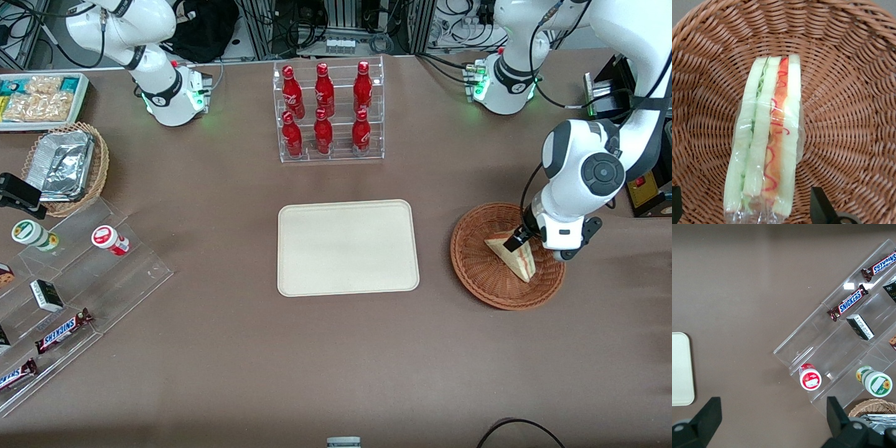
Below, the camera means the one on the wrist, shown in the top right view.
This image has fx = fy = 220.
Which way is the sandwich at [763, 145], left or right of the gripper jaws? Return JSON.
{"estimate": "right"}

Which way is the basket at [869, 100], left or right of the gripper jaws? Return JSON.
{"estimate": "right"}

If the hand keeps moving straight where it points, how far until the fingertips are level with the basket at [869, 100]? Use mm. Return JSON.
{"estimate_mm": 90}

